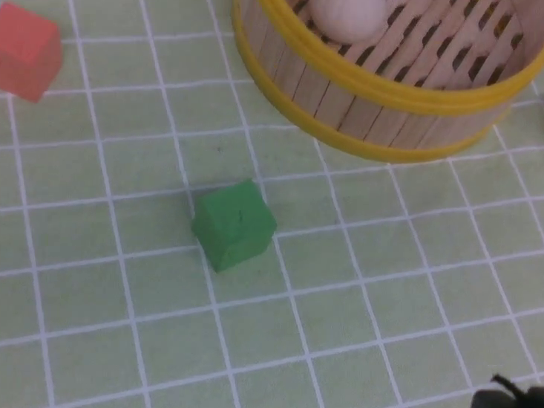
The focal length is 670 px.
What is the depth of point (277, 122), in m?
0.460
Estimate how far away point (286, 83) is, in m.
0.444
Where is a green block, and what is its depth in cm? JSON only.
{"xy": [235, 221], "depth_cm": 38.2}
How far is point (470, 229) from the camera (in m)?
0.464
